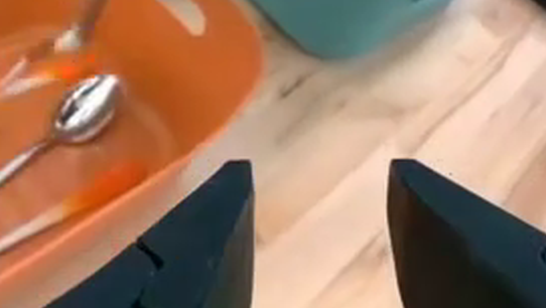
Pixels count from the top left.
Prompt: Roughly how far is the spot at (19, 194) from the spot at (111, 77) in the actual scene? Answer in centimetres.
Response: Approximately 9.4 centimeters.

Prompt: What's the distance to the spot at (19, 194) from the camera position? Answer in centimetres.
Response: Approximately 38.5 centimeters.

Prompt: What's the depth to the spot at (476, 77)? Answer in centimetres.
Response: Approximately 60.5 centimeters.

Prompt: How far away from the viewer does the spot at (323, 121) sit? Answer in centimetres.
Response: Approximately 50.6 centimeters.

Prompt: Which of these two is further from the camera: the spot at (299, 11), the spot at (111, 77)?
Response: The spot at (299, 11).

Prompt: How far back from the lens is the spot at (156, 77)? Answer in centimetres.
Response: Approximately 43.2 centimeters.

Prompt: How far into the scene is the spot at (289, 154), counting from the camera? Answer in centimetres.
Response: Approximately 47.8 centimeters.

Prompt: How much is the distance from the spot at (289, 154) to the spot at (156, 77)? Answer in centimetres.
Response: Approximately 11.3 centimeters.

